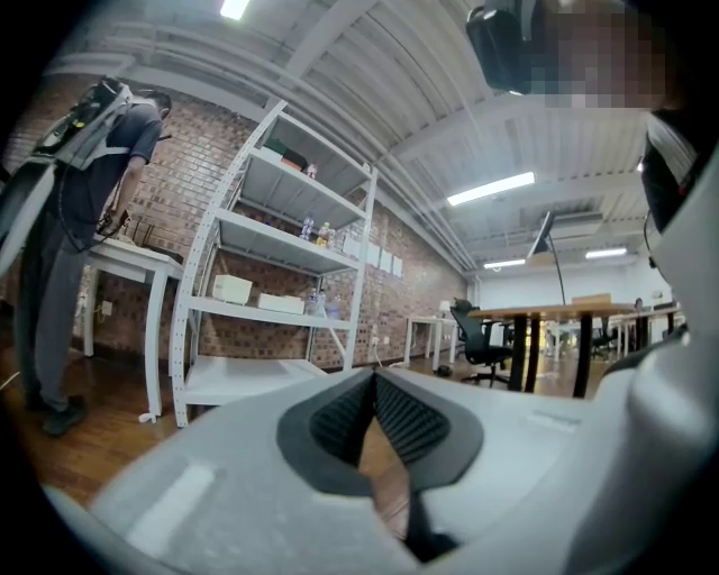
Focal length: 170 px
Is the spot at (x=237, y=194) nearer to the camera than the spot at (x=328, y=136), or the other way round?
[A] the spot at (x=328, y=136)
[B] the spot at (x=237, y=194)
B
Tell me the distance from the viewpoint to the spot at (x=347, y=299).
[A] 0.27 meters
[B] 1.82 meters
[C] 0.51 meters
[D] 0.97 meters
B
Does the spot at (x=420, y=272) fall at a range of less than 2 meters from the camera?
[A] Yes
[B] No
B
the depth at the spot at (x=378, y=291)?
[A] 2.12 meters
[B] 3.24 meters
A
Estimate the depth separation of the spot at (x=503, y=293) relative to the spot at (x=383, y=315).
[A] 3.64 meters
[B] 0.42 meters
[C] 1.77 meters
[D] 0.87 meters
C
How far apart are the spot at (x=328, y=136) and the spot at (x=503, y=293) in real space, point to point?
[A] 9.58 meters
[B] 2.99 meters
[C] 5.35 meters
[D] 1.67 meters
C
